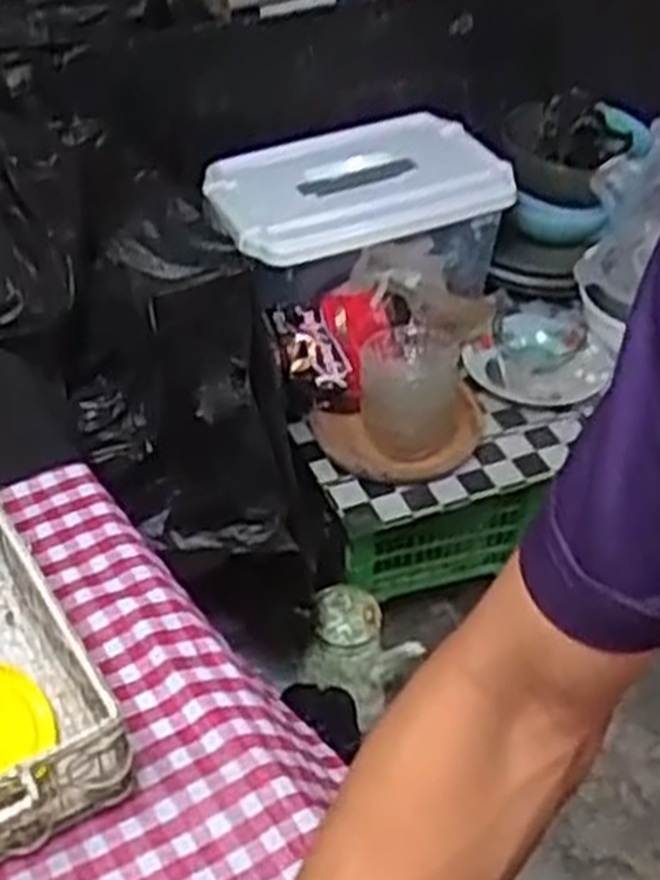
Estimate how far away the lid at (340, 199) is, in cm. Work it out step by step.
Edges: (216, 225), (498, 156)
Real size ≈ 38.7 cm
Apparent size = sqrt((498 - 216)^2 + (225 - 156)^2) = 290 px
Focal length ≈ 1080 px
Distance from the camera = focal length * real size / apparent size = 1080 * 38.7 / 290 = 144.1 cm
